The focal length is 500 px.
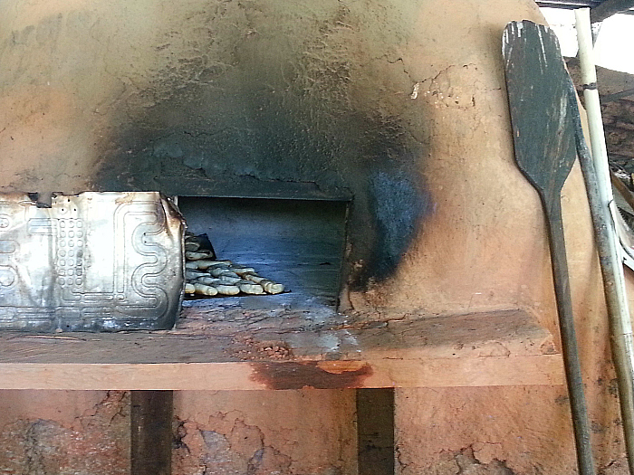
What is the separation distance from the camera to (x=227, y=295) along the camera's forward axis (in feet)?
4.26

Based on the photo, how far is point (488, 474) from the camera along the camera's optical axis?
49.2 inches

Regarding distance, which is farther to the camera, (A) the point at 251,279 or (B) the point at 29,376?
(A) the point at 251,279

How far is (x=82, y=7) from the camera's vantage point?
116 centimetres

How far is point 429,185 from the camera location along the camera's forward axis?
1.14 meters

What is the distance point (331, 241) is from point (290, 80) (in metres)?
0.72

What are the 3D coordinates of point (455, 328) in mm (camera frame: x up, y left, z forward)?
(-189, -285, 1031)

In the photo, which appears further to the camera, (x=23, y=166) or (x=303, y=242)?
(x=303, y=242)

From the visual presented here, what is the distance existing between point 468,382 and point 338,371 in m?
0.25

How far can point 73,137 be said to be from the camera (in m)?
1.11

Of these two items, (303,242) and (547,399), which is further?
(303,242)

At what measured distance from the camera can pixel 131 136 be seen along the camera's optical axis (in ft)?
3.68

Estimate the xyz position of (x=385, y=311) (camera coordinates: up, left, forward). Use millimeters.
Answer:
(-169, -156, 1136)

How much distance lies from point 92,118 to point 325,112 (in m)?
0.52

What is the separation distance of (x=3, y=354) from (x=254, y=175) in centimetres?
61

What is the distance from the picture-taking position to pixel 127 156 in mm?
1118

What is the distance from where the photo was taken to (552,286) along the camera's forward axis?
45.4 inches

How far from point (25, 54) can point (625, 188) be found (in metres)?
1.93

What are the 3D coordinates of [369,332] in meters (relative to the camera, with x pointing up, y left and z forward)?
(-0.20, -0.11, 1.03)

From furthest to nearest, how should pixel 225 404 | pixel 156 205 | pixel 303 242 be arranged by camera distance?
pixel 303 242
pixel 225 404
pixel 156 205

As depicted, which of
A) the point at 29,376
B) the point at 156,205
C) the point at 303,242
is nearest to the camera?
the point at 29,376

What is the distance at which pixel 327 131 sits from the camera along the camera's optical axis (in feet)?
3.79

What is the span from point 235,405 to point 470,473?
62 cm
